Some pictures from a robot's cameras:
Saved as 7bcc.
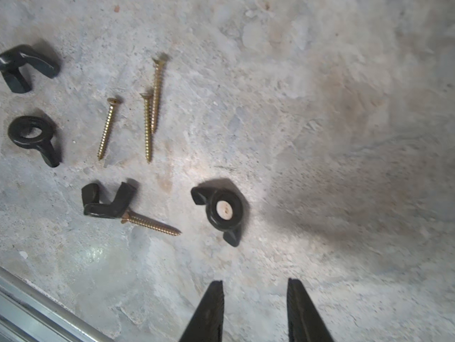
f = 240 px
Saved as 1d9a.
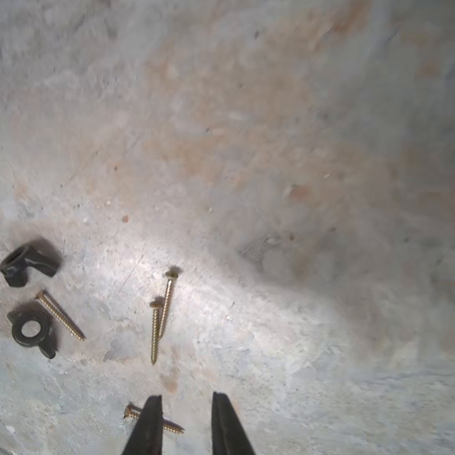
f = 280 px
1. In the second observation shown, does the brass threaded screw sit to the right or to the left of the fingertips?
left
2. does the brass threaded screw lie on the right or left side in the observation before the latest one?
left
